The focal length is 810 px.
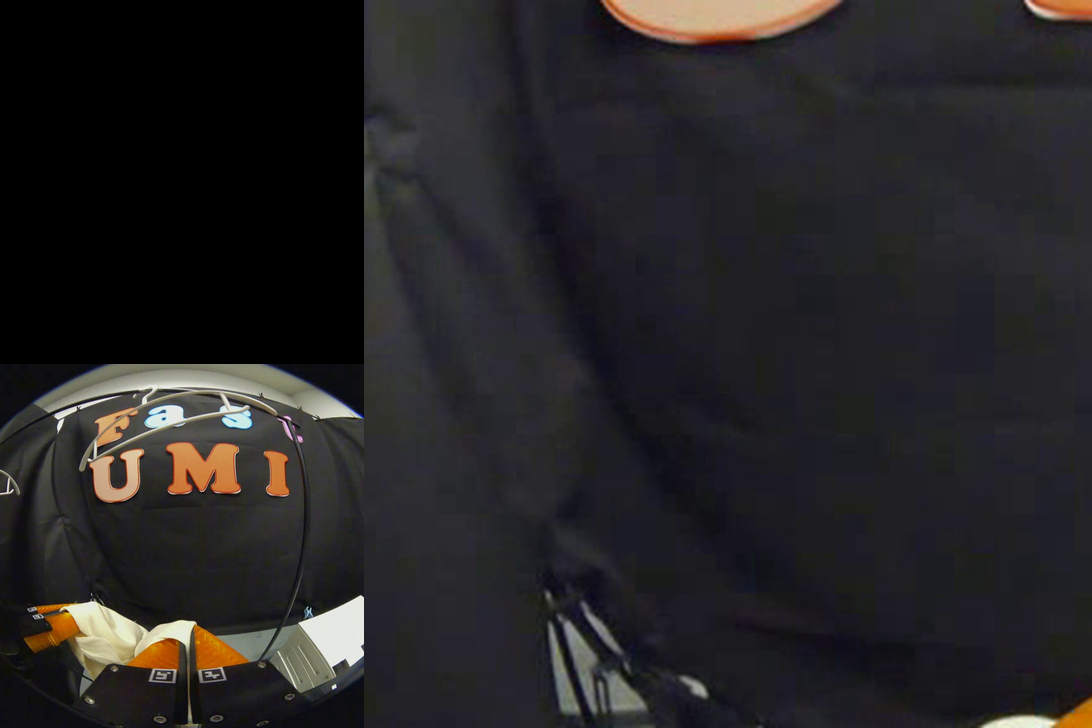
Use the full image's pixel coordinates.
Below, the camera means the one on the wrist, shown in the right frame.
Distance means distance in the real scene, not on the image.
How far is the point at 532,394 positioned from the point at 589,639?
0.348m

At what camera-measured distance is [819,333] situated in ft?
2.639

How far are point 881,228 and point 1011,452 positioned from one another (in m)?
0.306

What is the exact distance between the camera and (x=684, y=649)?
102.5cm

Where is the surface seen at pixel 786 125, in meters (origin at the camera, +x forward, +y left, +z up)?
(0.728, -0.042, 0.246)

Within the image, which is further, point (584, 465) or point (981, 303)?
point (584, 465)

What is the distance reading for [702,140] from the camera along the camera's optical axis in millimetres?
754

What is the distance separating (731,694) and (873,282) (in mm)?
679

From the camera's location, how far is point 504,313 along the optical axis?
0.842 meters

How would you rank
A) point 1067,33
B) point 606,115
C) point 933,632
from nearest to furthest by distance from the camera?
point 1067,33
point 606,115
point 933,632

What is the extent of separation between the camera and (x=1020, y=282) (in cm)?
73.2

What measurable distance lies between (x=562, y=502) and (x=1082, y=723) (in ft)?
2.840

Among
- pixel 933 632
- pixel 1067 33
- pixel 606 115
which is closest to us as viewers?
pixel 1067 33

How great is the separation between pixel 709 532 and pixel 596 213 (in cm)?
41.9

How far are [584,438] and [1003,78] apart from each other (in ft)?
2.034

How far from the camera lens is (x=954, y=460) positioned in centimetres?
83.2

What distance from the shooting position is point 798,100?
715 mm

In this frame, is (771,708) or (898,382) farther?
(771,708)

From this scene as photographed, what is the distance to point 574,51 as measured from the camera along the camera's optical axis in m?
0.750

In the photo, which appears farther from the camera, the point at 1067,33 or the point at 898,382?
the point at 898,382

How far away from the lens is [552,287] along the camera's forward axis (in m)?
0.861

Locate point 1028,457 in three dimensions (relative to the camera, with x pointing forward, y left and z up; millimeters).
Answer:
(811, -318, -117)

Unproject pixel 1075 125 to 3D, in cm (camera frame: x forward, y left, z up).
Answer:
(66.0, -30.9, 25.5)
